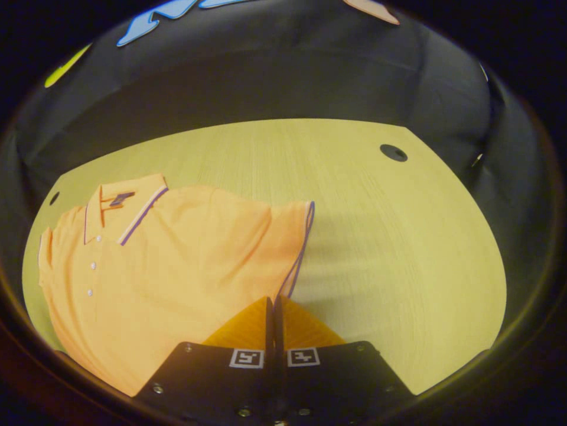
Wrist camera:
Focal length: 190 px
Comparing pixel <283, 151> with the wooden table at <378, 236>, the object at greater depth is pixel <283, 151>.
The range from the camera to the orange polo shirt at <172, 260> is sixteen centimetres.
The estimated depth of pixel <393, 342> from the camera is eleven centimetres.
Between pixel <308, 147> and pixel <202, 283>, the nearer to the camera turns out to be pixel <202, 283>.
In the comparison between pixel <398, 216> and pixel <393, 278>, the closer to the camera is pixel <393, 278>.
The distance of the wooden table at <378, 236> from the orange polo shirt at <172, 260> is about twenty-one centimetres.
